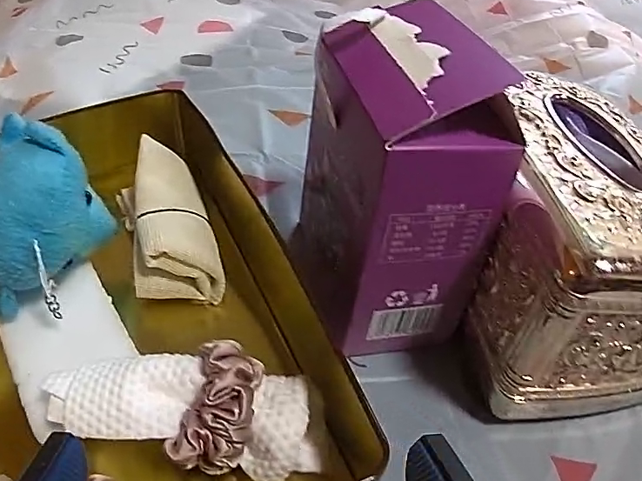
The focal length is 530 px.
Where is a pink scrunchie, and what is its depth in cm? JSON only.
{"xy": [212, 435], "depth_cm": 18.2}
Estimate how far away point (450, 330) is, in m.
0.242
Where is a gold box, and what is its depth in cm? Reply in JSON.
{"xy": [604, 278], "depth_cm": 15.5}
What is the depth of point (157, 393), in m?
0.196
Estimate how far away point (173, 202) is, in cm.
27.4
